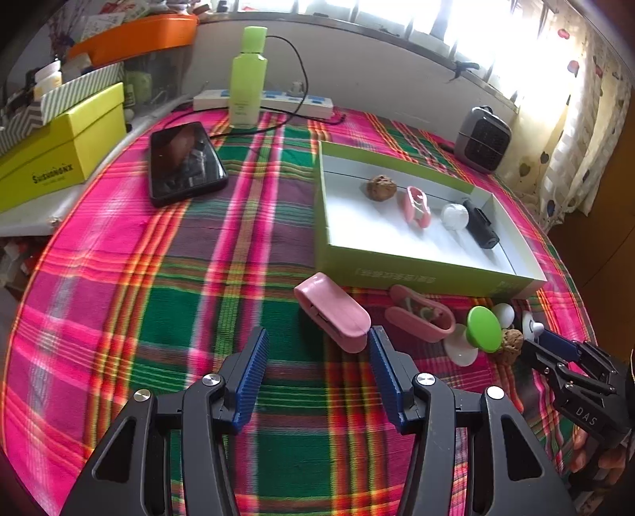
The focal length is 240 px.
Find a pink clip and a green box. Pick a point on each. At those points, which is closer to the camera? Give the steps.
Pink clip: at (333, 310), depth: about 12.4 cm
Green box: at (349, 221), depth: about 20.1 cm
Depths: 12.4 < 20.1
Answer: pink clip
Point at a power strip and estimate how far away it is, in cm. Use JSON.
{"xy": [316, 106], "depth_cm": 35.1}
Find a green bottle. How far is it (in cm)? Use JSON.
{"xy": [250, 65], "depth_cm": 22.0}
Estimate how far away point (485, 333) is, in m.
0.124
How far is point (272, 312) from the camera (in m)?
0.141
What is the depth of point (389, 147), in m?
0.341
